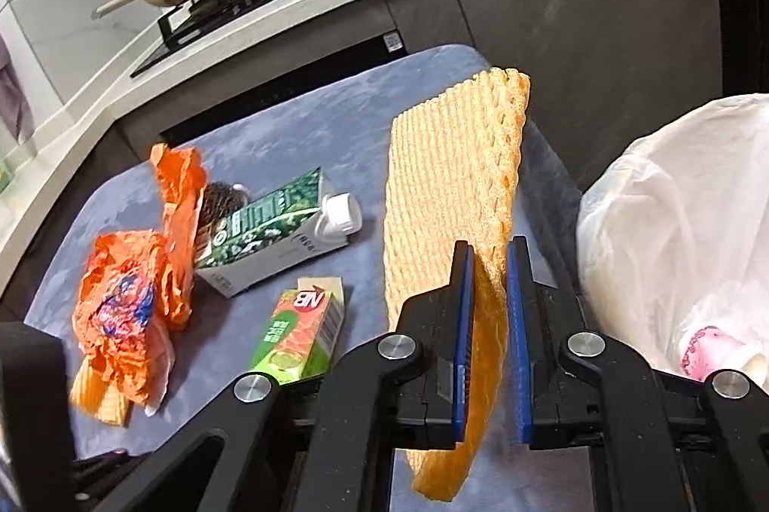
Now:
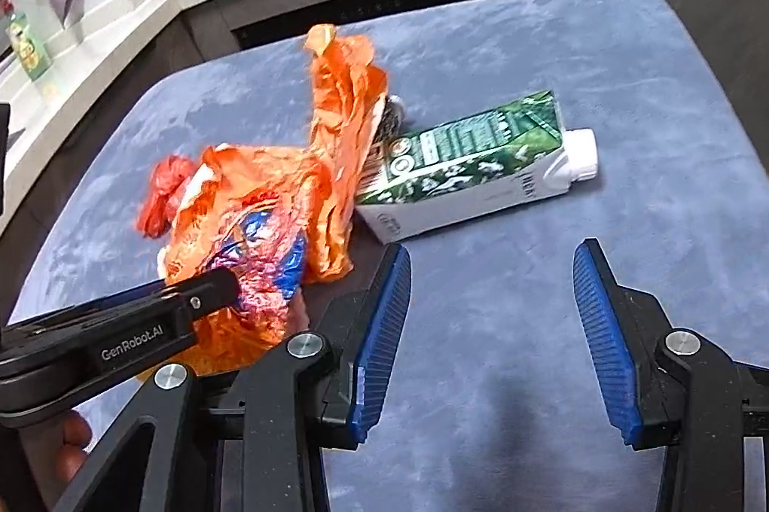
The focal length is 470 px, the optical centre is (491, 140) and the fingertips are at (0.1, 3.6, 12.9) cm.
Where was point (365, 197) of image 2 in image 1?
[200, 263]
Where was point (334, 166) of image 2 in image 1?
[170, 241]
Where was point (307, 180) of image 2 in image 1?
[154, 250]
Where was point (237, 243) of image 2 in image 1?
[114, 296]
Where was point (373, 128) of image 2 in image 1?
[197, 212]
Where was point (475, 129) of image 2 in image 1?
[264, 206]
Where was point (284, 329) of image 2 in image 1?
[145, 349]
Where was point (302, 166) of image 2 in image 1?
[151, 241]
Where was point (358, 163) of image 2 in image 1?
[190, 239]
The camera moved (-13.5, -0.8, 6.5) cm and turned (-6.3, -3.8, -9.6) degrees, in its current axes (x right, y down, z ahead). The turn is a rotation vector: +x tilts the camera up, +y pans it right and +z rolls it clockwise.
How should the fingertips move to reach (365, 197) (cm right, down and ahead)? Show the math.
Same point in image 1: (200, 263)
Lens distortion: too large to triangulate
Depth ~ 23.5 cm
Right of the camera ~ -6.5 cm
Down from the camera ~ 3.0 cm
From the fingertips = (right, down, depth) - fingertips = (-6.5, 3.0, 23.5) - (0.1, 3.6, 12.9) = (-6.6, -0.6, 10.6) cm
Between the fingers? no
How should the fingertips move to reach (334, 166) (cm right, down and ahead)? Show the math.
Same point in image 1: (170, 241)
Lens distortion: too large to triangulate
Depth ~ 22.3 cm
Right of the camera ~ -7.8 cm
Down from the camera ~ 1.3 cm
From the fingertips = (right, down, depth) - fingertips = (-7.8, 1.3, 22.3) - (0.1, 3.6, 12.9) = (-7.9, -2.3, 9.4) cm
Between the fingers? no
